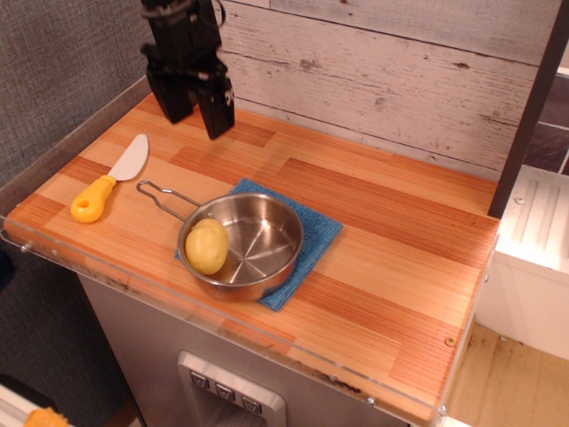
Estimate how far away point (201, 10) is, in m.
0.426
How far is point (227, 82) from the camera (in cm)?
43.8
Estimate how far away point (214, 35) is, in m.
0.446
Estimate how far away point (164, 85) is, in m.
0.477
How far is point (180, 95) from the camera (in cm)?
49.4
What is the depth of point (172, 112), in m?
0.494
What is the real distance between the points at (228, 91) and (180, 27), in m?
0.060
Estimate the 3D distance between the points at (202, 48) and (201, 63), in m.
0.016
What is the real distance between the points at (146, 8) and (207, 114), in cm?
9.1
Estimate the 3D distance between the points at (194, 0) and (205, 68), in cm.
5.2
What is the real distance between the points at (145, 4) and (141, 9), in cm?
1.2
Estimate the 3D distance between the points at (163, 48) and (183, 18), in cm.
3.2
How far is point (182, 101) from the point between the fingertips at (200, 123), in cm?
3.0
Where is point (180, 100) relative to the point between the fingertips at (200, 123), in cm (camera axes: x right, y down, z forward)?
-1.9, -2.2, 0.8
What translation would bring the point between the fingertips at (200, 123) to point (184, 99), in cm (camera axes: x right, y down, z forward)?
-1.6, -2.4, 1.1
